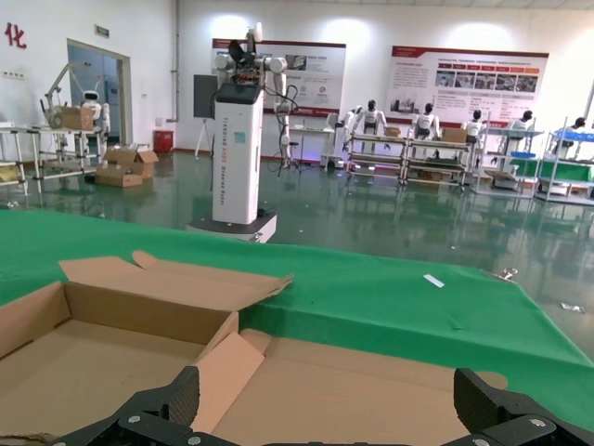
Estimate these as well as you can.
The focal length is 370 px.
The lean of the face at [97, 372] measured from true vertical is 89°.
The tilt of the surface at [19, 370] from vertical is 88°.
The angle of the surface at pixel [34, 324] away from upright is 11°.
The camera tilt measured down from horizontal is 15°.
